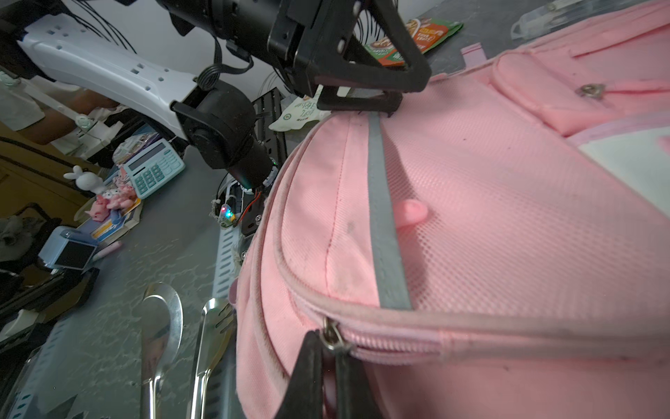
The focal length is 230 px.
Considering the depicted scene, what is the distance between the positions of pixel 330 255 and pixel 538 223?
0.081 metres

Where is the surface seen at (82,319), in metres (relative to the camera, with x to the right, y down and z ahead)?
(-0.426, 0.182, 0.405)

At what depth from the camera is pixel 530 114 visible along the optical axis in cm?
15.4

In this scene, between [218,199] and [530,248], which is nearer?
[530,248]

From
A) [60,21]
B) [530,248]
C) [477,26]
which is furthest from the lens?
[477,26]

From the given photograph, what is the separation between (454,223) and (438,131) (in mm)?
89

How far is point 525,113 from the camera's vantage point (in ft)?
0.508

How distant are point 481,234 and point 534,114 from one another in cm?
12.6

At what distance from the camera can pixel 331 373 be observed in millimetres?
69

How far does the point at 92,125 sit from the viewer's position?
101.9 centimetres

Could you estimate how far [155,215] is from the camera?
19.69 inches

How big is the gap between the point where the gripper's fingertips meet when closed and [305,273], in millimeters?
27

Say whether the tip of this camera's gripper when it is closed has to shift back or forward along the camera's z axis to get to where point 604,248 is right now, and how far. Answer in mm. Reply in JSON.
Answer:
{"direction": "back", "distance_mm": 20}

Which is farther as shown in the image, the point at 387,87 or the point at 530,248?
the point at 387,87

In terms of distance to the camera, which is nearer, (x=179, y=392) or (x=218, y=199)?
(x=179, y=392)

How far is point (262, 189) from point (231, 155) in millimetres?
72

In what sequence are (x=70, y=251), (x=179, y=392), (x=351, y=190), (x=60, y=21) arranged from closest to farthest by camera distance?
1. (x=351, y=190)
2. (x=179, y=392)
3. (x=60, y=21)
4. (x=70, y=251)

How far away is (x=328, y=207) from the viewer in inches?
5.07

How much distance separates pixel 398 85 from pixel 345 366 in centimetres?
14.4

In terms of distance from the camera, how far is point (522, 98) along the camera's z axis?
0.546 feet

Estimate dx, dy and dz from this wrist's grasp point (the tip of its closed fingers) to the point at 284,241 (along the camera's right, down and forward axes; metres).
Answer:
(-0.021, -0.034, 0.027)

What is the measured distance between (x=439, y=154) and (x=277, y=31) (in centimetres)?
11.8

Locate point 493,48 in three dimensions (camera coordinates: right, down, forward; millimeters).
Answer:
(244, -219, 341)

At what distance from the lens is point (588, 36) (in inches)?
8.31

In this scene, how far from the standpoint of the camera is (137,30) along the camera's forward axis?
0.498 metres

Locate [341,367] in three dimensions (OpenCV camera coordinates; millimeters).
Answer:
(4, 44, 68)

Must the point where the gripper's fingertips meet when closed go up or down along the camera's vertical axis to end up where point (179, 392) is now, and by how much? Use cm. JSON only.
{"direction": "down", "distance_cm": 13.4}
